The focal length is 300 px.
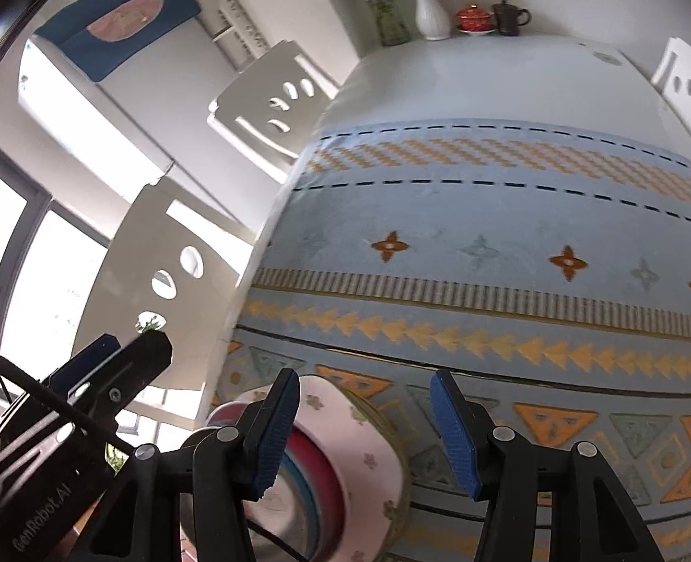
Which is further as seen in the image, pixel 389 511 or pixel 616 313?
pixel 616 313

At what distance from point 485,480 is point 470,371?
7.76 inches

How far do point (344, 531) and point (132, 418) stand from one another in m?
1.91

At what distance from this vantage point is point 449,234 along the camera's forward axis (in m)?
0.31

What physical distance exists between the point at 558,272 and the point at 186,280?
0.51 meters

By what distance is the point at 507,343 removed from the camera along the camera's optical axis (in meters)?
0.23

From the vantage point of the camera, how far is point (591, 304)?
211 millimetres

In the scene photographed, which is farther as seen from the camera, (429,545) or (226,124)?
(226,124)

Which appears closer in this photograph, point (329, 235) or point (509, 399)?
point (509, 399)

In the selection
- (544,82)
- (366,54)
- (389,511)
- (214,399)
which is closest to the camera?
(389,511)

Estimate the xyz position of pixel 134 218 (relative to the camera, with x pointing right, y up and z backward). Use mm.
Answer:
(-320, 100, -359)

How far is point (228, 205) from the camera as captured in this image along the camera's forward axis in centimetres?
104.5

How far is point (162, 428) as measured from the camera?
4.400 ft

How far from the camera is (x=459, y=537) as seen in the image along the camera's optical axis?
16.8 centimetres

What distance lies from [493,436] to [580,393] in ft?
0.67

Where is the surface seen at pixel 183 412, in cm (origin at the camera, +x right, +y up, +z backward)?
(-27.0, -21.0, -39.9)

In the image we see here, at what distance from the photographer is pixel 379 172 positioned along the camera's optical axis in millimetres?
396

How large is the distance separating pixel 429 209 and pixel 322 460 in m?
0.29

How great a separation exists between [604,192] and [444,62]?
47.5 cm

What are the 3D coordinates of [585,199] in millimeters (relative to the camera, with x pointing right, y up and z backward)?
(281, 104, -256)

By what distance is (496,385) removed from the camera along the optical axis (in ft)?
0.73

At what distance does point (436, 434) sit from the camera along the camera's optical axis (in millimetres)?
224

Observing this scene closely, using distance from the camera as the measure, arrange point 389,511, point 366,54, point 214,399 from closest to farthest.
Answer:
point 389,511 < point 214,399 < point 366,54
